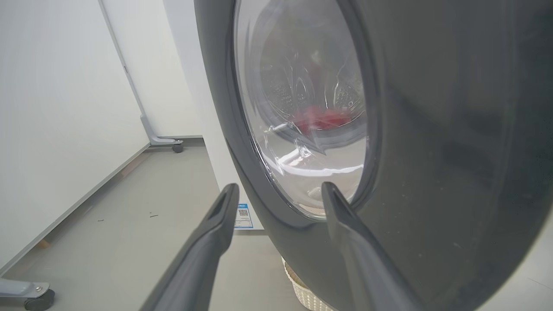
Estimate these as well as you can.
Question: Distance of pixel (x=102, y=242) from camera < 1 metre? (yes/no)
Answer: yes

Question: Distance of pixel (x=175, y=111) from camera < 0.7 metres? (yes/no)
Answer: no

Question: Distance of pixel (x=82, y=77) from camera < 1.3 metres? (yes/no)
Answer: yes

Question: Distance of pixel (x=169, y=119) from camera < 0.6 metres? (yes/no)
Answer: no

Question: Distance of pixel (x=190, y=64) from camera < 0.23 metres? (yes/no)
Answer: no

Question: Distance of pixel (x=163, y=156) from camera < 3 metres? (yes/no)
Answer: yes

